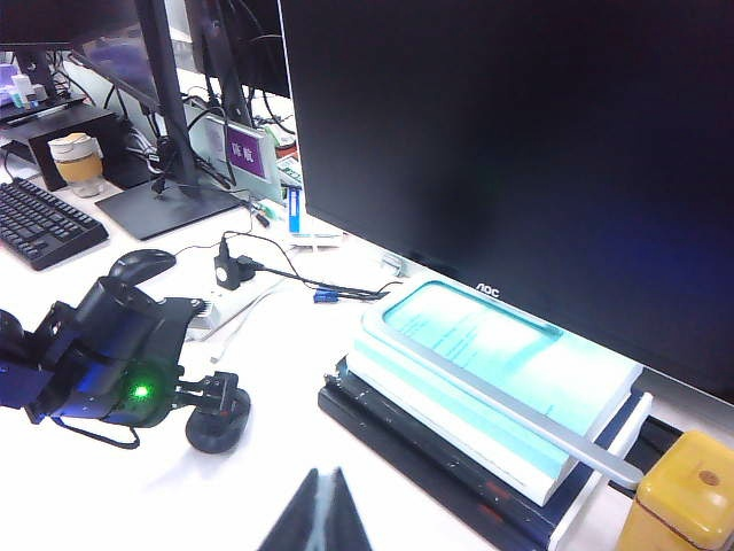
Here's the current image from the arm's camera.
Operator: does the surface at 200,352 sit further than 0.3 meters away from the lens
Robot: yes
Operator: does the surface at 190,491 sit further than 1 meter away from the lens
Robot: no
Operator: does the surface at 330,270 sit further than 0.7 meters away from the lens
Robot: yes
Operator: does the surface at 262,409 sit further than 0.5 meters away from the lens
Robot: yes
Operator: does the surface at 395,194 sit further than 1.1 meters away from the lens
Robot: no
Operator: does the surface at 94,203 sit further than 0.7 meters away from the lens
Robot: yes
